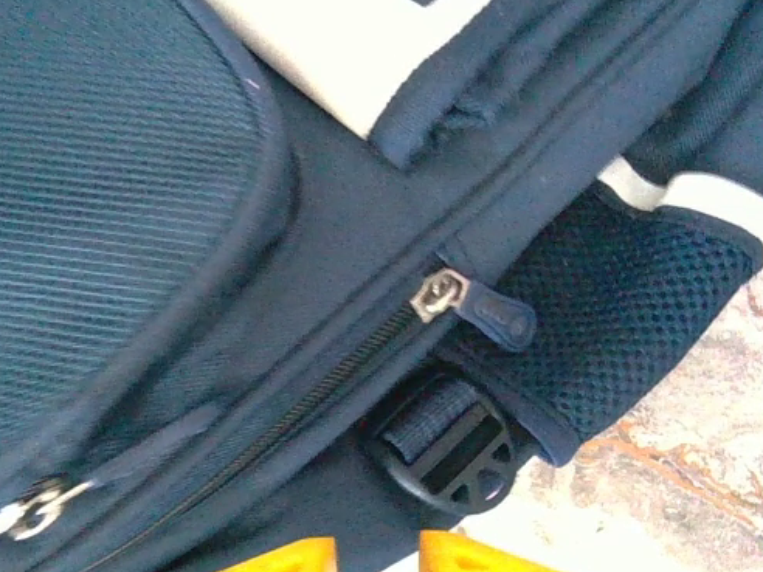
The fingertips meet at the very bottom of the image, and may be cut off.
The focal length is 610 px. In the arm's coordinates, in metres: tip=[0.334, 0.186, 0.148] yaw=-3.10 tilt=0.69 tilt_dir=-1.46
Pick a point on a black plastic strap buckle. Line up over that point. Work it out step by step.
Black plastic strap buckle: at (447, 462)
Where the gripper would land: (394, 530)
Error right in the picture ≈ 0.015 m
Error up in the picture ≈ 0.016 m
Picture right, in the arm's axes = (cos(yaw), sin(yaw)) = (cos(-3.10), sin(-3.10)) = (-0.999, -0.042)
Picture up, in the arm's axes = (-sin(yaw), cos(yaw)) = (0.042, -0.999)
Move = error right × picture right + error up × picture up = 0.015 × (-0.999, -0.042) + 0.016 × (0.042, -0.999) = (-0.014, -0.017) m
New position = tip + move = (0.334, 0.186) + (-0.014, -0.017) = (0.320, 0.169) m
Distance to move = √((-0.014)² + (-0.017)²) = 0.022 m
Already lined up (within 0.02 m)? 0.022 ≥ 0.02, so no
